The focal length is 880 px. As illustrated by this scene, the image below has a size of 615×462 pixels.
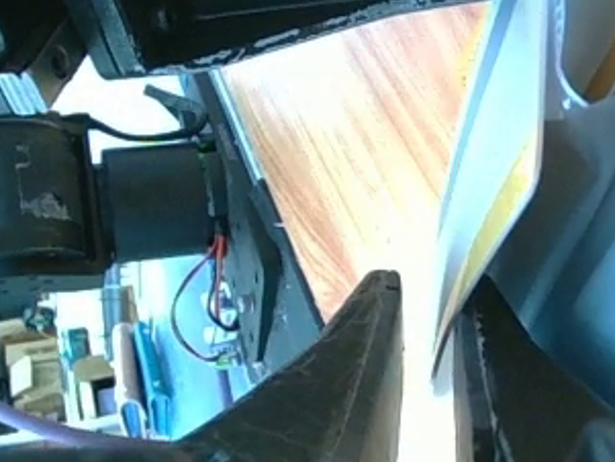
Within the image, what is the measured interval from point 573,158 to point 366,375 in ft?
0.111

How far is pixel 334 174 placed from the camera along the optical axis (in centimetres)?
33.0

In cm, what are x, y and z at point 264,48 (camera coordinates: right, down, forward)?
(-0.8, -3.6, 17.4)

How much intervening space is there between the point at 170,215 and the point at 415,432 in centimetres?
23.1

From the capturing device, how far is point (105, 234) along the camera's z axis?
1.519 feet

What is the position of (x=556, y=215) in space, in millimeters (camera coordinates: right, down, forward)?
(30, -2, 104)

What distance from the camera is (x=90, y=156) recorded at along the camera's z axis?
1.576 ft

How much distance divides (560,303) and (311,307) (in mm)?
271

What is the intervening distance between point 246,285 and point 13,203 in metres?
0.116

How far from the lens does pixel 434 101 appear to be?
236 millimetres

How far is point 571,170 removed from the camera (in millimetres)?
99

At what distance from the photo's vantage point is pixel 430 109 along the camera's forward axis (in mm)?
240

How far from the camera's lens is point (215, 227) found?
479mm

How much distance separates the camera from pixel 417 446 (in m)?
0.279

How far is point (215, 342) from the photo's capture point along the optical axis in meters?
0.522

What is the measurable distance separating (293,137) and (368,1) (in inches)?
8.14

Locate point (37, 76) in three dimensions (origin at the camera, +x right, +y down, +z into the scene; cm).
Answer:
(-4.7, -2.8, 16.1)
